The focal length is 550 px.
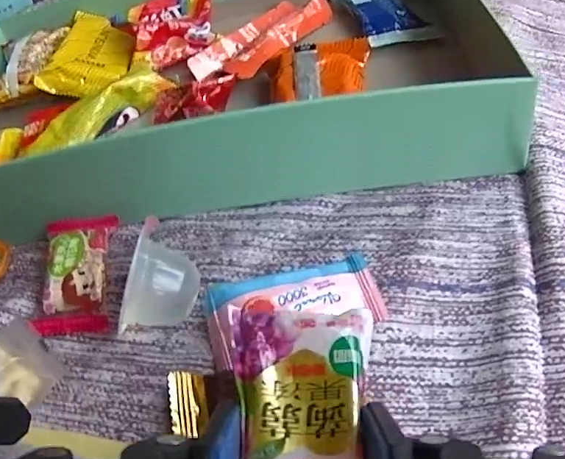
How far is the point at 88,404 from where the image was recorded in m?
0.217

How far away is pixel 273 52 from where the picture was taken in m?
0.343

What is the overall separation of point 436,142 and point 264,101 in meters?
0.125

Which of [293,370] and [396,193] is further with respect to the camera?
[396,193]

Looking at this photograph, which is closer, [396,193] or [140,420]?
[140,420]

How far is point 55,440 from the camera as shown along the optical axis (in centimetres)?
20.6

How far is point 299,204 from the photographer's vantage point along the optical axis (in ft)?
0.895

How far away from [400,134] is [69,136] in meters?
0.187

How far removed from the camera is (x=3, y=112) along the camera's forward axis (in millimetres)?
400

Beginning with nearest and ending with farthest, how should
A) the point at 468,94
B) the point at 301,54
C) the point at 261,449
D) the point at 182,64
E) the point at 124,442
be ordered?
the point at 261,449 < the point at 124,442 < the point at 468,94 < the point at 301,54 < the point at 182,64

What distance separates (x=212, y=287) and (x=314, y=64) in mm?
150

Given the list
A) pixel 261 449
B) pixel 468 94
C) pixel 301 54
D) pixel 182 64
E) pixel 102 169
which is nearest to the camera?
pixel 261 449

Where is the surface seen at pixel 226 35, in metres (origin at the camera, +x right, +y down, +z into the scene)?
(-0.043, -0.150, 0.403)

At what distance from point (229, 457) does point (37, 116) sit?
1.069ft

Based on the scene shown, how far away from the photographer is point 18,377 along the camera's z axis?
0.187 m

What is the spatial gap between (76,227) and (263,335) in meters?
0.170

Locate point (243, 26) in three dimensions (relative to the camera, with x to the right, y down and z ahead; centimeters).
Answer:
(-3.1, -15.9, 40.9)

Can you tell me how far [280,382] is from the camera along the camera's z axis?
0.444ft

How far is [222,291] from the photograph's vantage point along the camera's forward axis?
23.1 centimetres

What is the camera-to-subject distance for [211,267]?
0.837 ft

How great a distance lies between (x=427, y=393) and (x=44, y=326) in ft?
0.582

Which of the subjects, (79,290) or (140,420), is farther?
(79,290)

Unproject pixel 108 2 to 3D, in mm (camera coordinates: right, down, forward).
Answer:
(-147, -194, 420)
